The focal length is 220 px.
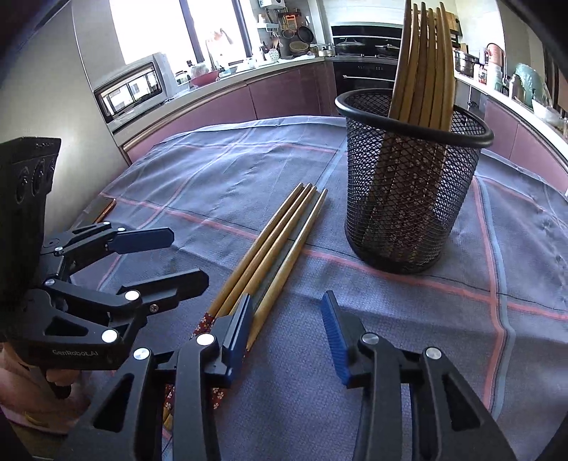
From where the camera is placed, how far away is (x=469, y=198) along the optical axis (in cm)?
15.0

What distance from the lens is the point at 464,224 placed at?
0.136 meters

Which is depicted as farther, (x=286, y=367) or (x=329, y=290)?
(x=329, y=290)

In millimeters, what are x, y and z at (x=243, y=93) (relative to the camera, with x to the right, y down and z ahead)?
(-205, -745, 861)

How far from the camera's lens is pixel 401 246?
4.47 inches

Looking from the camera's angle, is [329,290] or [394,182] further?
[329,290]

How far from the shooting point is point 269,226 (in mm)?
166

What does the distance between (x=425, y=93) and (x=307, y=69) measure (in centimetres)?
190.9

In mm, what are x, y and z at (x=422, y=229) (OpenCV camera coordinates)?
(74, -9, 101)

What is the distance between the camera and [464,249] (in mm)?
122

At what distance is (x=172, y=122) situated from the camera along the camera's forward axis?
1.943 ft

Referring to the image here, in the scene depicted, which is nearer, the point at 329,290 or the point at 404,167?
the point at 404,167

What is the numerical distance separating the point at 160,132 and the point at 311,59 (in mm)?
1597

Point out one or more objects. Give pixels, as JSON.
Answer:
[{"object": "mesh holder", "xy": [408, 199]}]

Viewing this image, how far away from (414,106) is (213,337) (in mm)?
165

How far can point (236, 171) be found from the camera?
240 mm

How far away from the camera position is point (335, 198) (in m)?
0.182

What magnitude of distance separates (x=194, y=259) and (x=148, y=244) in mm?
43
